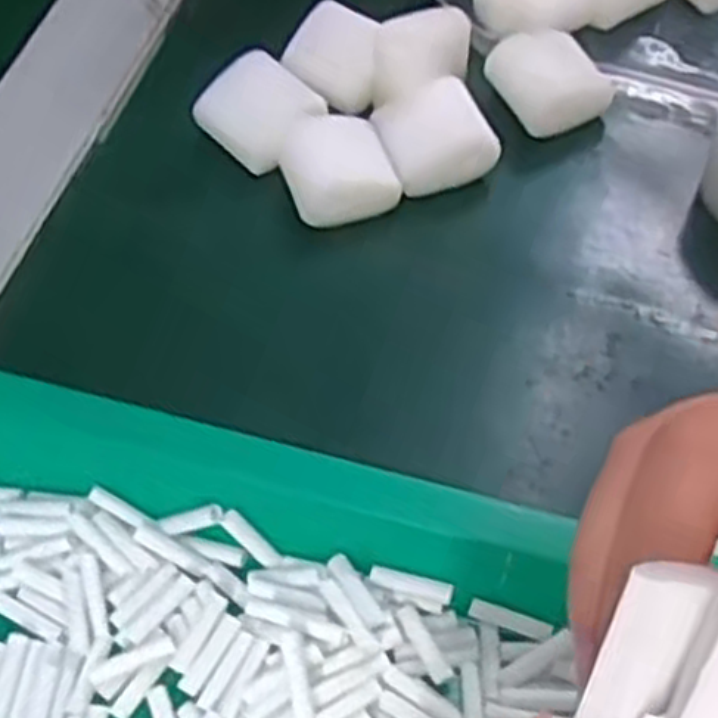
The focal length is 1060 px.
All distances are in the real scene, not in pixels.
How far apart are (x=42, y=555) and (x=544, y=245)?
19.1 centimetres

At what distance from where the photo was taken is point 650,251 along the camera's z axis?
0.358 meters

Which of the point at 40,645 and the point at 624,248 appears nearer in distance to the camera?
the point at 40,645

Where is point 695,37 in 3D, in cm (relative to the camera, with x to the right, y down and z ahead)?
(13.4, -12.7, 42.0)

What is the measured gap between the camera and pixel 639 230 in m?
0.364

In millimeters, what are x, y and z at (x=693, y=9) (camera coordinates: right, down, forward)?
(135, -140, 425)

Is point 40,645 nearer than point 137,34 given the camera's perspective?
Yes

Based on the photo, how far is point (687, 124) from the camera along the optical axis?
1.292 ft

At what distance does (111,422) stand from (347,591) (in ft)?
0.265

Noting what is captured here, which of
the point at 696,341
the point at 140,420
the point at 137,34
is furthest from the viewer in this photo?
the point at 137,34

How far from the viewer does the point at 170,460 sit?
0.292 meters

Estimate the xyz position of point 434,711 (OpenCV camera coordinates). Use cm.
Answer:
(1.9, 9.0, 26.6)

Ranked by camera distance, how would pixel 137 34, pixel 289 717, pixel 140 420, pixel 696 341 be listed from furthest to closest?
pixel 137 34 → pixel 696 341 → pixel 140 420 → pixel 289 717

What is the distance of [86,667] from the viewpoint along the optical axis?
10.95 inches

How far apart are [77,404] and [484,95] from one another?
194mm

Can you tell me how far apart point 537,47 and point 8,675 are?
280 millimetres

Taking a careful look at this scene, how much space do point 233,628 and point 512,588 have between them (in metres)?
0.075

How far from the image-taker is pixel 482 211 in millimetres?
374

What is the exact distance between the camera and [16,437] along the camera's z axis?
0.304 meters

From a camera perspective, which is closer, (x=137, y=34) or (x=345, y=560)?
(x=345, y=560)

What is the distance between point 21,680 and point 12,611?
21mm

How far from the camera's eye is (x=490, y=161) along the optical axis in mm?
375

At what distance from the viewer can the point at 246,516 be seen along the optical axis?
0.951ft
